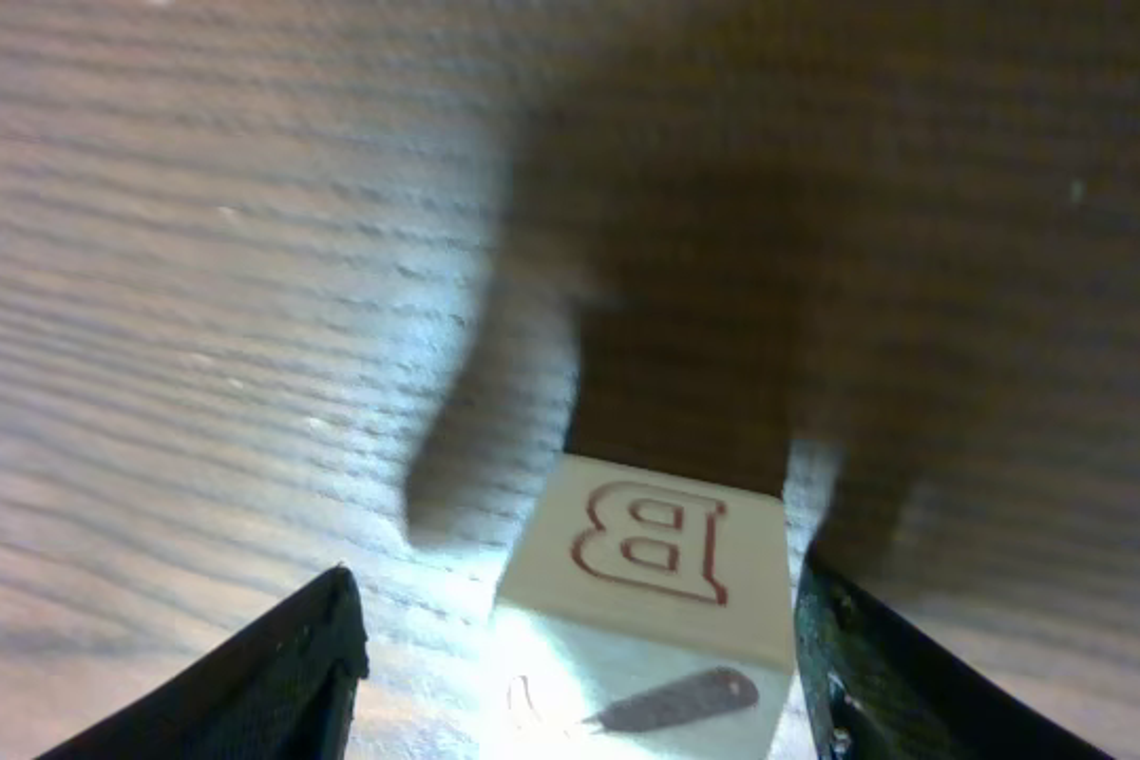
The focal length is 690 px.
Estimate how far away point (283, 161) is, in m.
0.085
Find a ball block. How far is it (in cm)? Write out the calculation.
Position in the image: (644, 653)
Edges: (497, 604), (790, 625)
Size in the image = sqrt((790 - 497)^2 + (625 - 604)^2) = 294 px
Physical size ≈ 3.0 cm
Depth = focal length * physical size / size in the image = 690 * 3.0 / 294 = 7.0 cm
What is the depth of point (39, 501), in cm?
12.1
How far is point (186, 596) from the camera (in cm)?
12.2
